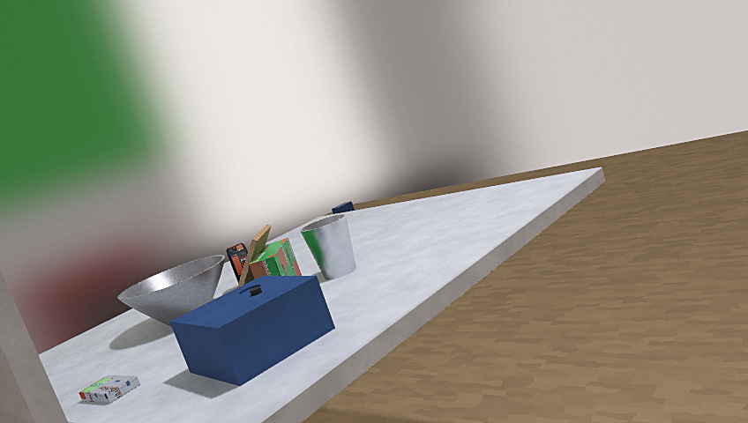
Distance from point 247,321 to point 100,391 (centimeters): 25.0 cm
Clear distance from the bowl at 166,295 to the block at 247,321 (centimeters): 19.2 cm
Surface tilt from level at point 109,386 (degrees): 1 degree
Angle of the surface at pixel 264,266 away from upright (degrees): 0 degrees
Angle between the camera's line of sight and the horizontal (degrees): 9 degrees
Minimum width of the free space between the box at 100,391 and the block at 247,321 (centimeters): 7.5 cm
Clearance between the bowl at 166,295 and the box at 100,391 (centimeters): 16.5 cm
